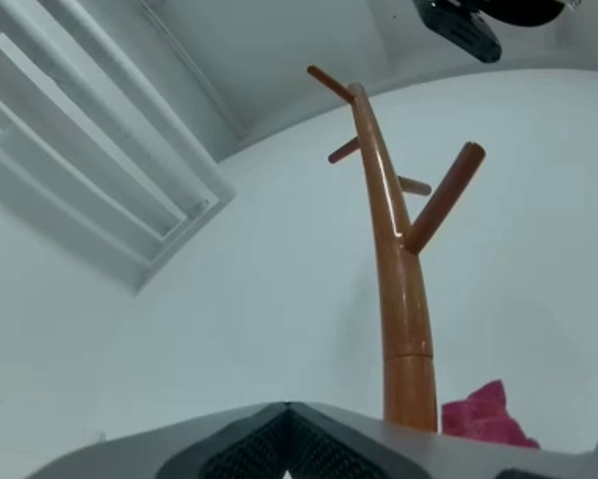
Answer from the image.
Of the pair pixel column 369, row 121 and pixel column 222, row 263, the one farther out is pixel column 222, row 263.
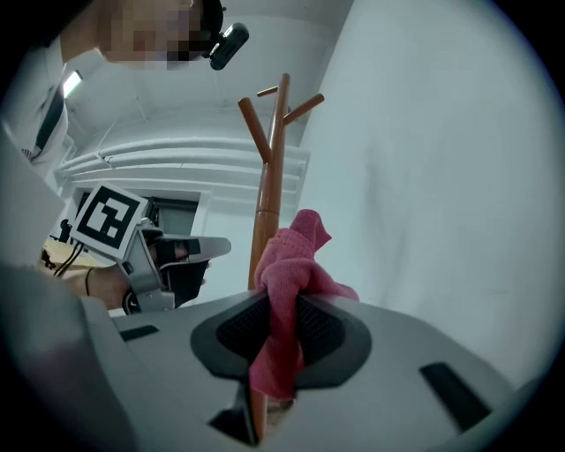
Of the pair the cloth @ column 287, row 264 and pixel column 266, row 212, the one farther out is pixel column 266, row 212.
